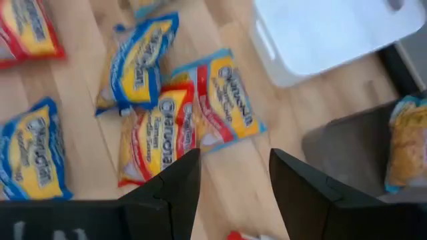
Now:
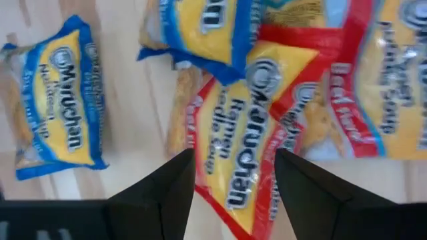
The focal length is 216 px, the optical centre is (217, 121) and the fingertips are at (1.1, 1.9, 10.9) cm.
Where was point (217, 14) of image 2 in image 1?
[141, 79]
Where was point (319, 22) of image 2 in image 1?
[187, 80]
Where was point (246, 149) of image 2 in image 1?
[166, 140]
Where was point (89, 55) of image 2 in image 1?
[54, 121]
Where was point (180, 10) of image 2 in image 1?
[122, 81]
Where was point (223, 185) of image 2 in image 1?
[158, 162]
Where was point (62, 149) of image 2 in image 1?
[34, 186]
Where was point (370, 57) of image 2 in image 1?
[211, 90]
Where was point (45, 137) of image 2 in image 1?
[18, 180]
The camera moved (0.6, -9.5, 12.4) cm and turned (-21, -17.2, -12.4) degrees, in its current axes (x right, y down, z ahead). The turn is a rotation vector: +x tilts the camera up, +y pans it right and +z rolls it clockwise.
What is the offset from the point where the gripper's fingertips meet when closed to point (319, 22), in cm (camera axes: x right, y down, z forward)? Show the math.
Same point in image 1: (187, 80)
Lens distortion: small
Corrected for the turn = (187, 80) rotated by (21, 17.2, 12.4) degrees = (274, -13)
Disparity in x = 274 - 319 = -45 px
Pixels from centre = 274 - 217 = 57 px
Depth = (focal length * move right - pixels from centre * move ahead) / disparity = (216 * 0.6 - 57 * 12.4) / (-45) = (129.6 - 706.8) / (-45) = -577.2 / (-45) = 12.8 cm
Right of the camera = (x - centre x) * depth / focal length = (319 - 217) * 12.8 / 216 = 6.0 cm
Down from the camera = (y - centre y) * depth / focal length = (22 - 121) * 12.8 / 216 = -5.9 cm
From the fingertips = (right, down, depth) - fingertips = (6.0, -5.9, 12.8) - (1.1, 1.9, 10.9) = (4.9, -7.8, 1.9) cm
Between the fingers? no
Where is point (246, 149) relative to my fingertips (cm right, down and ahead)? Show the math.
Same point in image 1: (166, 140)
Lens distortion: small
Corrected for the turn = (166, 140) rotated by (21, 17.2, 12.4) degrees = (237, 55)
Disparity in y = 55 - 149 = -94 px
Pixels from centre = 55 - 121 = -66 px
Depth = (focal length * move down - pixels from centre * move ahead) / disparity = (216 * (-9.5) - (-66) * 12.4) / (-94) = (-2052 - (-818.4)) / (-94) = -1233.6 / (-94) = 13.1 cm
Right of the camera = (x - centre x) * depth / focal length = (246 - 217) * 13.1 / 216 = 1.8 cm
Down from the camera = (y - centre y) * depth / focal length = (149 - 121) * 13.1 / 216 = 1.7 cm
From the fingertips = (right, down, depth) - fingertips = (1.8, 1.7, 13.1) - (1.1, 1.9, 10.9) = (0.7, -0.2, 2.2) cm
Between the fingers? no
